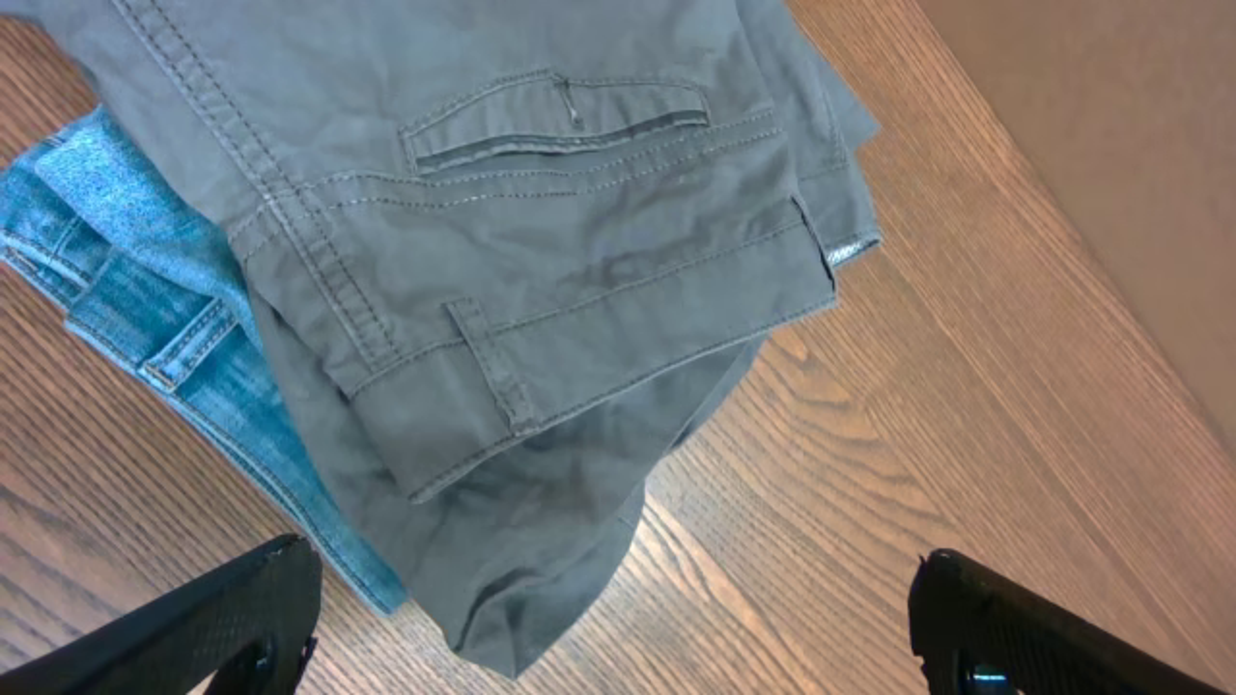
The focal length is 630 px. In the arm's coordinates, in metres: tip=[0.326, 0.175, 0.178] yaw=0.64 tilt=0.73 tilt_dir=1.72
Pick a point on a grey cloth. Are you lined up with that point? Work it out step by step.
Grey cloth: pixel (530, 190)
Going straight down, the gripper lands at: (477, 513)
Offset right in the image ≈ 0.013 m
Offset up in the image ≈ 0.110 m
Image right, in the arm's axes = (cos(yaw), sin(yaw)) = (cos(0.64), sin(0.64)) = (0.802, 0.597)
Image up, in the arm's axes = (-sin(yaw), cos(yaw)) = (-0.597, 0.802)
Move = offset right × image right + offset up × image up = 0.013 × (0.802, 0.597) + 0.110 × (-0.597, 0.802) = (-0.055, 0.096) m
Goal = tip + move = (0.326, 0.175) + (-0.055, 0.096) = (0.271, 0.271) m
Distance to move = √((-0.055)² + 0.096²) = 0.111 m
Lined up (within 0.02 m)? 0.111 ≥ 0.02, so no
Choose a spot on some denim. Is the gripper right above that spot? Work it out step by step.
Denim: pixel (112, 248)
Going straight down, the gripper lands at: (477, 513)
Offset right in the image ≈ -0.116 m
Offset up in the image ≈ 0.084 m
Image right, in the arm's axes = (cos(yaw), sin(yaw)) = (cos(0.64), sin(0.64)) = (0.802, 0.597)
Image up, in the arm's axes = (-sin(yaw), cos(yaw)) = (-0.597, 0.802)
Move = offset right × image right + offset up × image up = -0.116 × (0.802, 0.597) + 0.084 × (-0.597, 0.802) = (-0.143, -0.002) m
Goal = tip + move = (0.326, 0.175) + (-0.143, -0.002) = (0.183, 0.173) m
Distance to move = √((-0.143)² + (-0.002)²) = 0.143 m
Lined up (within 0.02 m)? 0.143 ≥ 0.02, so no
